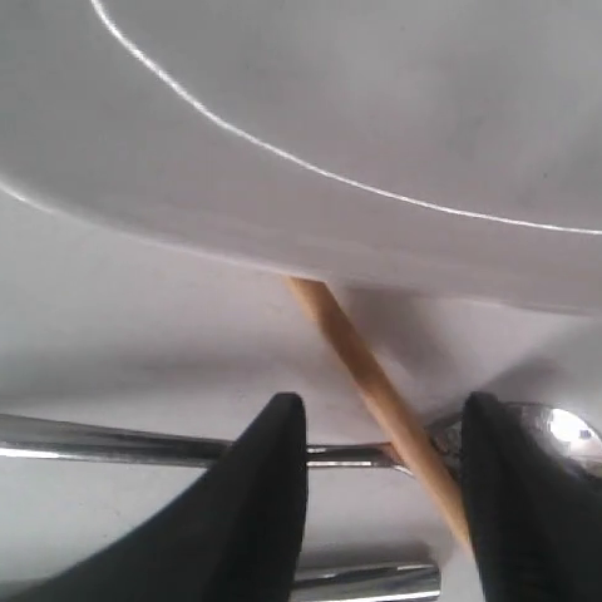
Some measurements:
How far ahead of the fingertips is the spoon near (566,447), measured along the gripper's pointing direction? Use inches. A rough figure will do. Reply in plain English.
The gripper's remaining advance to be level with the spoon near (566,447) is 1 in.
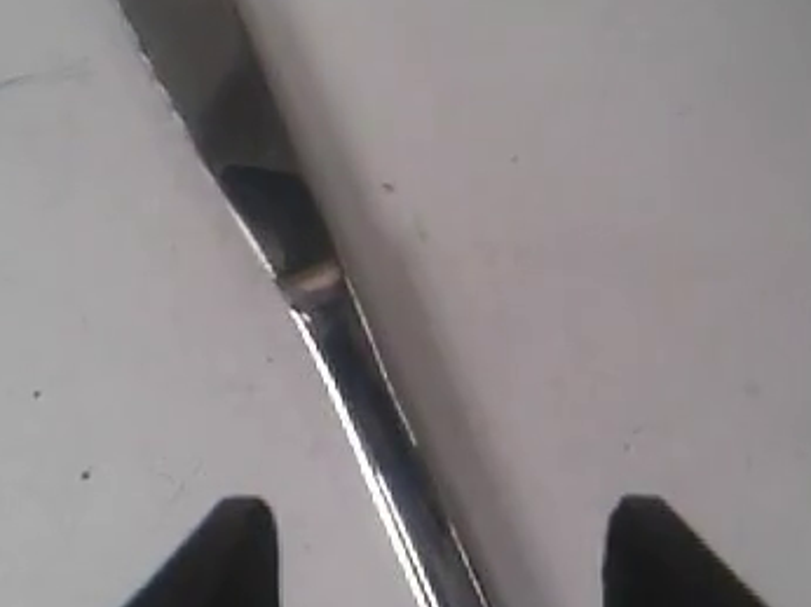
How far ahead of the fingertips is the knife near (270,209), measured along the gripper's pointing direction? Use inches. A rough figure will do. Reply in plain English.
The gripper's remaining advance to be level with the knife near (270,209) is 3 in.
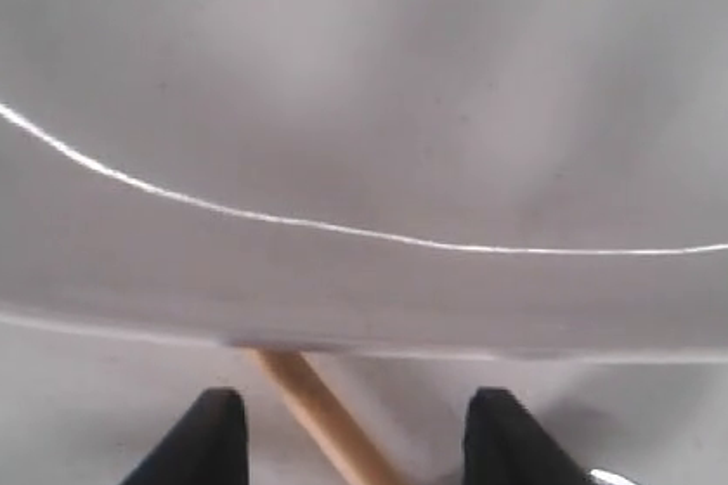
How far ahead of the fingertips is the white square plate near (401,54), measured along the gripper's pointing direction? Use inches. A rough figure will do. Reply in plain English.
The gripper's remaining advance to be level with the white square plate near (401,54) is 2 in.
